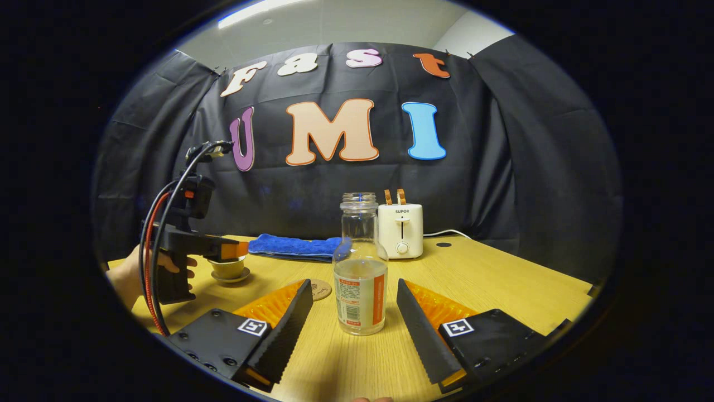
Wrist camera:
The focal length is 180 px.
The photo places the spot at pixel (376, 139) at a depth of 0.665 meters.
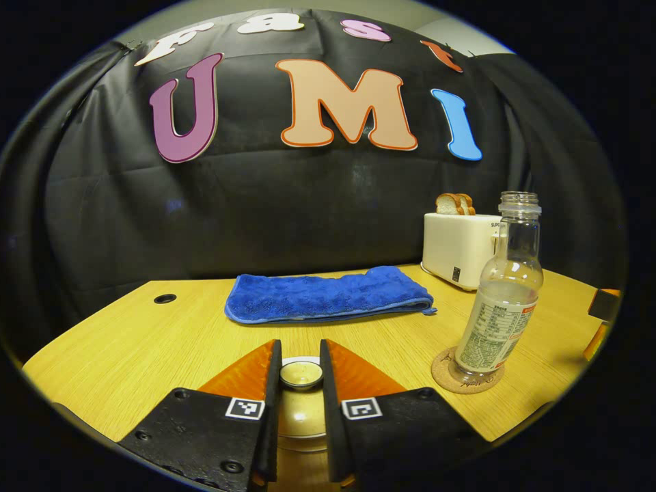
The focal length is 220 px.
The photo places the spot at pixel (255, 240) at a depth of 0.461 meters.
